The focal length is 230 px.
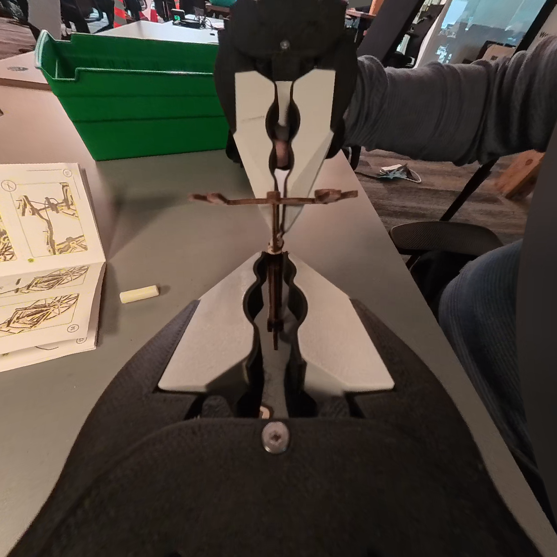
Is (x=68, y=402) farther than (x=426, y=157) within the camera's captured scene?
No

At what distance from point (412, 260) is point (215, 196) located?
0.433 m

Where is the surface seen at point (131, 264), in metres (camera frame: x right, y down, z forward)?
(-0.140, -0.013, 0.223)

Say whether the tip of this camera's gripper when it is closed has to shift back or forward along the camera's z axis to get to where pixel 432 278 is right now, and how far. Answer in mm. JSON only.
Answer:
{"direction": "forward", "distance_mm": 214}

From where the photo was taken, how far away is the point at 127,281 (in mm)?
211

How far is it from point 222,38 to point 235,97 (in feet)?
0.144

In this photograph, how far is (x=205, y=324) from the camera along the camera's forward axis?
0.083m

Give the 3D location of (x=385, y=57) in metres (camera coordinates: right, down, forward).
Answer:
(0.355, -0.732, 0.774)

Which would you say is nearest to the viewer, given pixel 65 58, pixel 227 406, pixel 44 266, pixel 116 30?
pixel 227 406

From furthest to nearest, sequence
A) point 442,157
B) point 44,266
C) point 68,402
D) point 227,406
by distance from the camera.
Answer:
point 442,157
point 44,266
point 68,402
point 227,406

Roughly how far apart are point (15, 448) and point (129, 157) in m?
0.351

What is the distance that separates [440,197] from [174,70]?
6.779 feet

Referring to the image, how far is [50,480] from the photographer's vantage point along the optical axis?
0.126 metres

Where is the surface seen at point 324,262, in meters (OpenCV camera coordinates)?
(0.050, -0.017, 0.257)

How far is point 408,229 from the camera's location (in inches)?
18.11

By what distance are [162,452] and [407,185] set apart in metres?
2.316

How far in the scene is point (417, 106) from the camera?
0.775 feet

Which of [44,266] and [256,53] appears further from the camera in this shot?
[44,266]

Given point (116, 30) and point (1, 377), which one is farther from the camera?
point (116, 30)

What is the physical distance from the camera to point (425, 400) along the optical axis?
0.061m

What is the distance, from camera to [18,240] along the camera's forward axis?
197 millimetres

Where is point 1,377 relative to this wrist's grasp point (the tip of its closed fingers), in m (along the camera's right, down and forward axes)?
(-0.181, 0.080, 0.001)

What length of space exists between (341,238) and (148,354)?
25.6cm

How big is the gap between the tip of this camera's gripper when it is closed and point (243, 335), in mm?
82

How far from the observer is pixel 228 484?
4.4 cm

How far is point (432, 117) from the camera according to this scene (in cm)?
24.3

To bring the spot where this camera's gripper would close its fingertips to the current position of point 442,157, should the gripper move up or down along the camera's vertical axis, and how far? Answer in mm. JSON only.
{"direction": "up", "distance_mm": 132}
